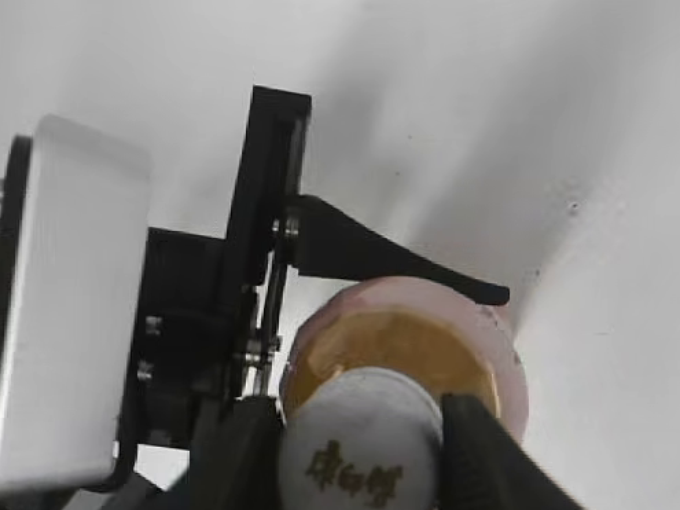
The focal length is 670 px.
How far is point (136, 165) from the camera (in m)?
0.11
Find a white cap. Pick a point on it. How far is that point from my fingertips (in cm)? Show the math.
Where the fingertips would meet: pixel (362, 446), depth ≈ 12.1 cm
White cap: pixel (360, 446), depth ≈ 9.6 cm
Ahead = object depth - fingertip depth = 9.6 - 12.1 = -2.5 cm
Right of the fingertips ≈ 0.0 cm
Down from the fingertips ≈ -0.5 cm
Total distance = √(ahead² + right² + down²) = √((-2.5)² + 0.0² + (-0.5)²) = 2.5 cm
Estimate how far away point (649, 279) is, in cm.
29.6
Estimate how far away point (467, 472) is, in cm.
9.3
